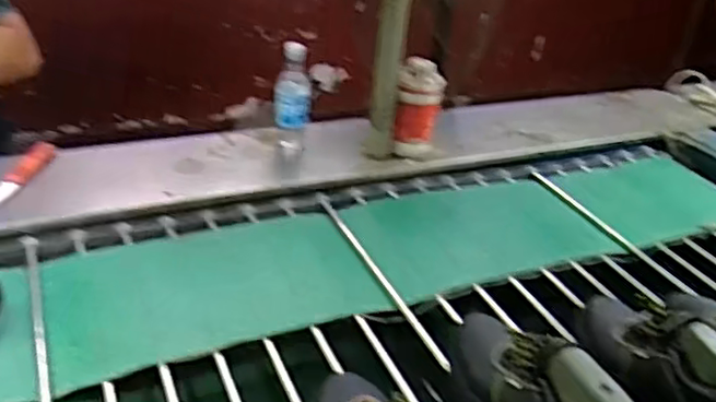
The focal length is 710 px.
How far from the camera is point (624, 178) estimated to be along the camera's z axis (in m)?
1.639

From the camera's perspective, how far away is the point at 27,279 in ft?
3.651

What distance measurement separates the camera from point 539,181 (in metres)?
1.557

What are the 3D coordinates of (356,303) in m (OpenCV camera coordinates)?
(-0.001, 0.162, 1.135)

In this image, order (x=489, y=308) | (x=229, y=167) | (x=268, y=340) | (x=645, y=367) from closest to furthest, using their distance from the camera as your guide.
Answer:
1. (x=645, y=367)
2. (x=268, y=340)
3. (x=489, y=308)
4. (x=229, y=167)

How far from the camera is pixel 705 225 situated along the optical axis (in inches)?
57.41

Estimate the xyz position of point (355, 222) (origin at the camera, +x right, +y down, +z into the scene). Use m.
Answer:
(-0.004, 0.040, 1.358)

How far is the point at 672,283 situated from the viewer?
4.178 ft

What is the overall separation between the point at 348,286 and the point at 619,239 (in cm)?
58.8

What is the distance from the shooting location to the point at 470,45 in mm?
1859

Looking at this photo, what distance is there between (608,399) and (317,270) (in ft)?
1.852

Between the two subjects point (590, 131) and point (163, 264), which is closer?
point (163, 264)

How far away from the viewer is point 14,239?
1198 mm

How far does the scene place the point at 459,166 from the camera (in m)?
1.599

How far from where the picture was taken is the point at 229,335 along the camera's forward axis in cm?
104.3

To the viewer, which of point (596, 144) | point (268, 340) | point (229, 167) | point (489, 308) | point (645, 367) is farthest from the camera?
point (596, 144)

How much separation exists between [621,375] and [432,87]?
0.713 m

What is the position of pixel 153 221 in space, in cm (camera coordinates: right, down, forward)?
(-36.4, 3.6, 128.7)

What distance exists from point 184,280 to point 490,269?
0.533 m

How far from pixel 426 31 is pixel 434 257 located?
91.3 centimetres

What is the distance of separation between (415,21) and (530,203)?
77.7 centimetres

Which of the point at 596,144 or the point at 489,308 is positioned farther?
the point at 596,144

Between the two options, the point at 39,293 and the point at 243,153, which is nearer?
the point at 39,293
